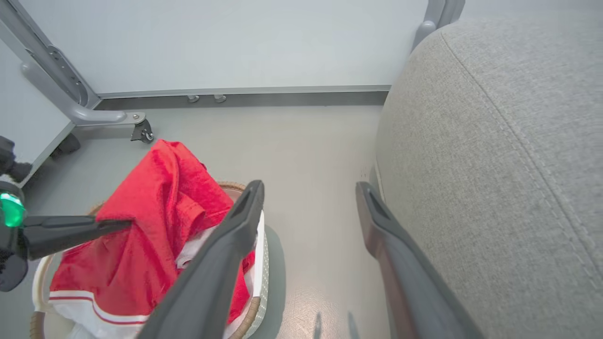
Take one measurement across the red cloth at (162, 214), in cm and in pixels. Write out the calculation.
True span ≈ 22.2 cm
Edges: (94, 300), (202, 165)
Apparent span = √((202 - 94)² + (300 - 165)²) = 173 px
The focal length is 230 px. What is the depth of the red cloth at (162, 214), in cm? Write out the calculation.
Depth = focal length · true span / apparent span = 230 · 22.2 / 173 = 29.5 cm
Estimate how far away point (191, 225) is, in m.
0.268
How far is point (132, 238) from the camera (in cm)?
25.9
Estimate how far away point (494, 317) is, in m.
0.138
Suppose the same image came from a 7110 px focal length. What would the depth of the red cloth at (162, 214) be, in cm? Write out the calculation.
Depth = focal length · true span / apparent span = 7110 · 22.2 / 173 = 912.4 cm
